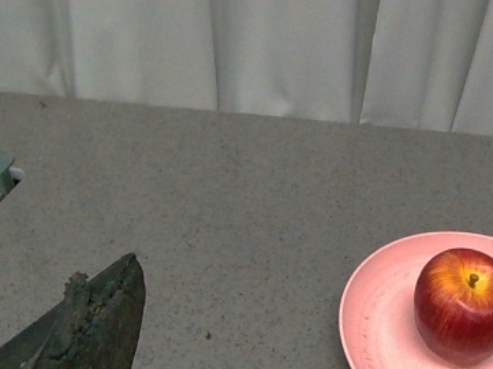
Q: If the gripper moved sideways into the apple, which side of the gripper, right or left, would lead into the contact, as the camera sees it?
A: right
Q: Where would you grab the apple, its left or right side, to pull it in toward the middle of the image?
A: left
